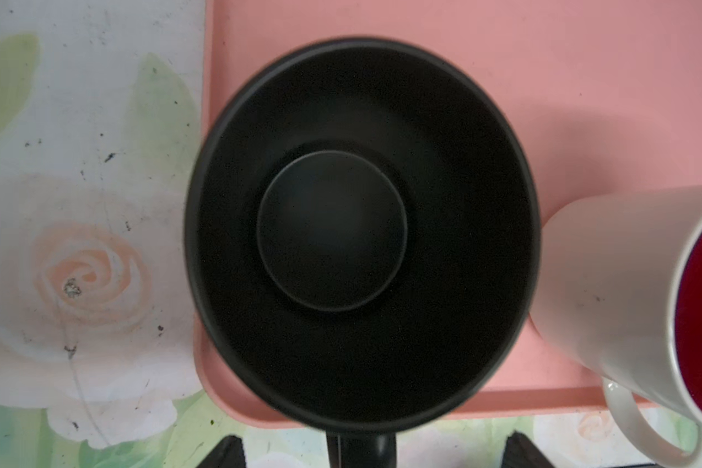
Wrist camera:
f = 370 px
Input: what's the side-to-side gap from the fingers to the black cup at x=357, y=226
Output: left: 0.6 centimetres
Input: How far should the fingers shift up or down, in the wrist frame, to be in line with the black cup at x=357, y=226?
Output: up: 1.9 centimetres
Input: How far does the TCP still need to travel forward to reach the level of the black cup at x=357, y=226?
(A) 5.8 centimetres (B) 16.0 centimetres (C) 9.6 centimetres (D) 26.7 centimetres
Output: C
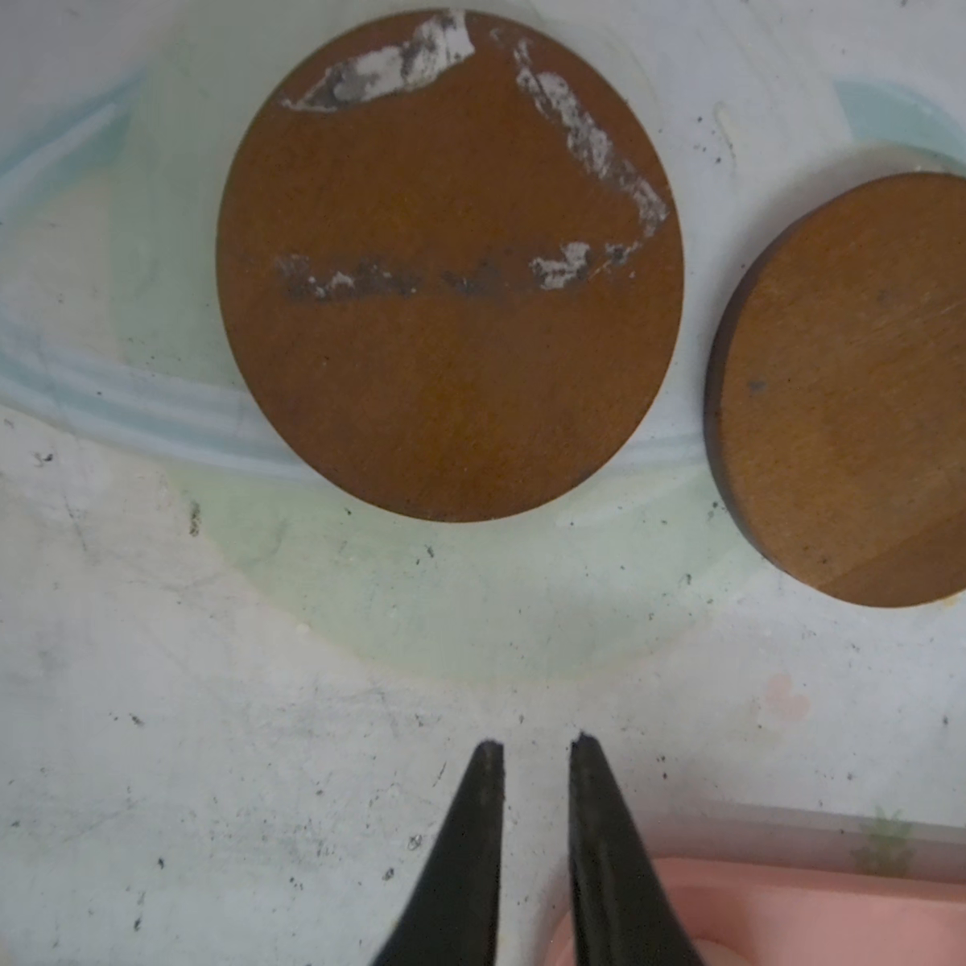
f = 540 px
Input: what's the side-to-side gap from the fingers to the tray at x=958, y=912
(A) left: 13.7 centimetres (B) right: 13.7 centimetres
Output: B
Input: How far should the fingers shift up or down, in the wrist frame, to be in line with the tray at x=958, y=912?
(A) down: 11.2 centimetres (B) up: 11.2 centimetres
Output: A
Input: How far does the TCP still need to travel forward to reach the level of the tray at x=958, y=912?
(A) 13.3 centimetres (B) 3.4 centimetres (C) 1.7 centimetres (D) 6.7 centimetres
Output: B
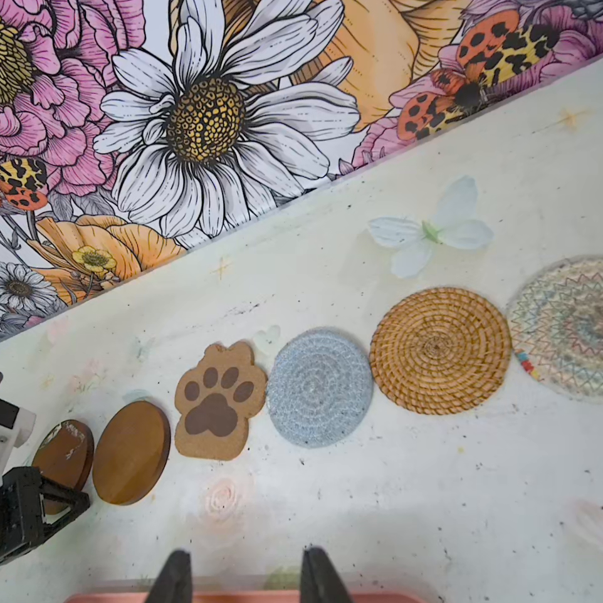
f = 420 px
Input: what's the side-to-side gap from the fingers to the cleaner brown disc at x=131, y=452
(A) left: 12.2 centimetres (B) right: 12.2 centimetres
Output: A
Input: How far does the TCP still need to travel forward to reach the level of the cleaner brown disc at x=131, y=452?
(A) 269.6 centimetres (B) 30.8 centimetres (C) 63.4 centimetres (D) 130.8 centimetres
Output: B
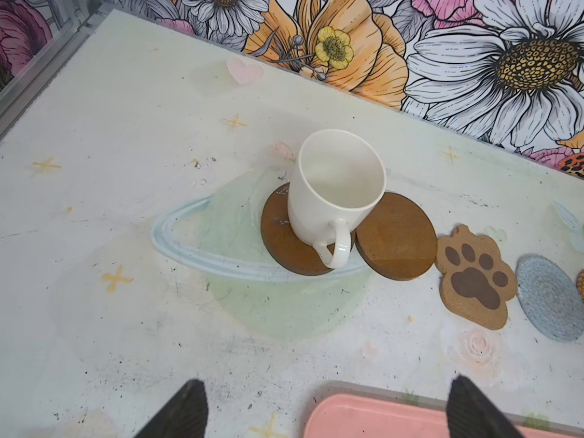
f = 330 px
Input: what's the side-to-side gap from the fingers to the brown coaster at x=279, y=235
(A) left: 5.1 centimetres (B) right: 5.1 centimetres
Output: A
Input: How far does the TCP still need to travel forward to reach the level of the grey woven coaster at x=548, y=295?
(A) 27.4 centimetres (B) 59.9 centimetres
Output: A
